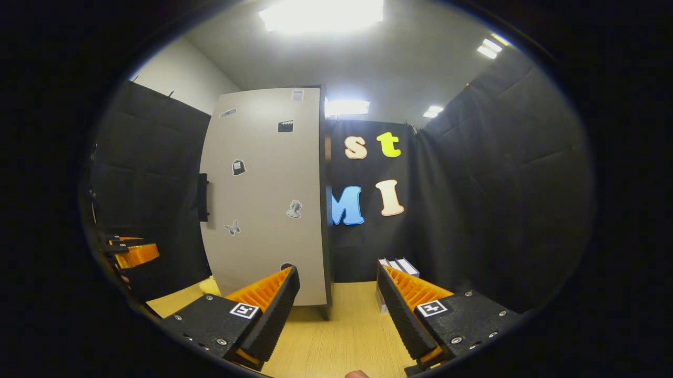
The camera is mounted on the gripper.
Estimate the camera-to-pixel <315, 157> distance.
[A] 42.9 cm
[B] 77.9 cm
A
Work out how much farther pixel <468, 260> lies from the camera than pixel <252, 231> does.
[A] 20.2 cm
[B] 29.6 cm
A
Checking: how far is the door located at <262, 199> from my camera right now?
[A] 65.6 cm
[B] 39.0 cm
B
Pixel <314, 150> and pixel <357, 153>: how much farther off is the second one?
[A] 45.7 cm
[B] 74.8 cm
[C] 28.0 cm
B
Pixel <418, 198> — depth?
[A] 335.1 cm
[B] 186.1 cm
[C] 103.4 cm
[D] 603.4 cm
C
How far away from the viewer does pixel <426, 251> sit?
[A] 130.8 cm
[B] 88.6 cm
B
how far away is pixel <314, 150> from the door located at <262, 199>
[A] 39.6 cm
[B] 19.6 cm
B
